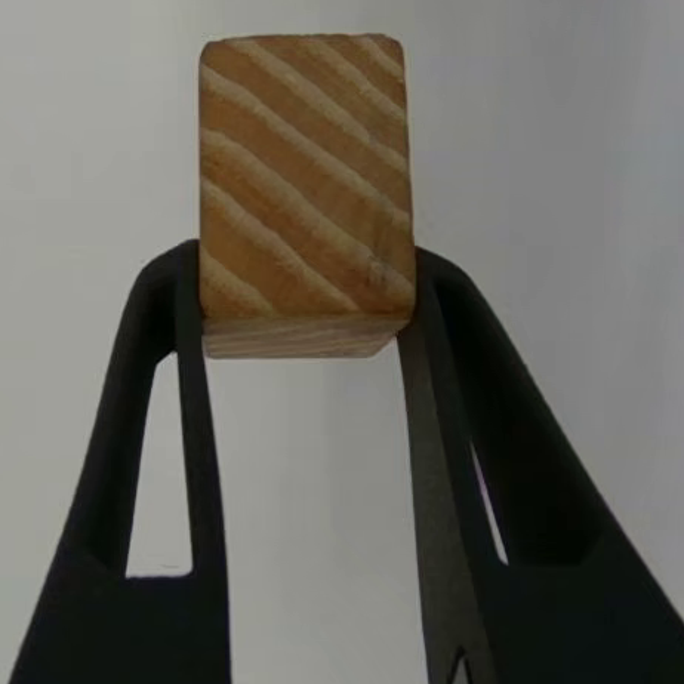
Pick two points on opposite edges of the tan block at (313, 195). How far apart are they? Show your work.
True size ≈ 2.4 cm
Edge pixels: (202, 196), (411, 195)
Size in the image = √((411 − 202)² + (196 − 195)²) = 209 px
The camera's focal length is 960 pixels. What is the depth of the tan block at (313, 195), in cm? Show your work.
Depth = focal length × true size / size in the image = 960 × 2.4 / 209 = 11.0 cm
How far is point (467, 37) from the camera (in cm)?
25.2
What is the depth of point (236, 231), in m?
0.110
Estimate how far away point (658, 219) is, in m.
0.272
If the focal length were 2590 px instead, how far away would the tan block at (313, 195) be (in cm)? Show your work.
Depth = focal length × true size / size in the image = 2590 × 2.4 / 209 = 29.7 cm
